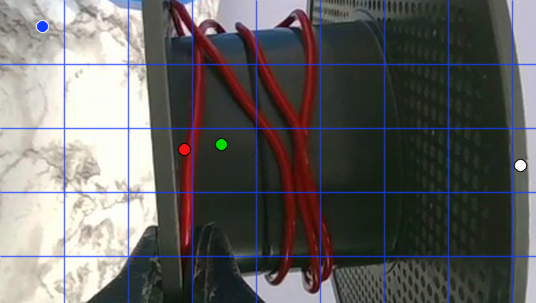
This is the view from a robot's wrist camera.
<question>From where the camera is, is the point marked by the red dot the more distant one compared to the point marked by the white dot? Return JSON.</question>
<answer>{"result": true}</answer>
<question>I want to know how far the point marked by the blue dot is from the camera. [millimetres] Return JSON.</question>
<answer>{"result_mm": 345}</answer>
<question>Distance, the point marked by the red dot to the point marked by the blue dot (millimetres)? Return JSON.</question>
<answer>{"result_mm": 235}</answer>
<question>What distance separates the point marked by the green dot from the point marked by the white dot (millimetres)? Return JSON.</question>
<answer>{"result_mm": 75}</answer>
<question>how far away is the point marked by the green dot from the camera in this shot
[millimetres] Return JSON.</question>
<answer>{"result_mm": 161}</answer>
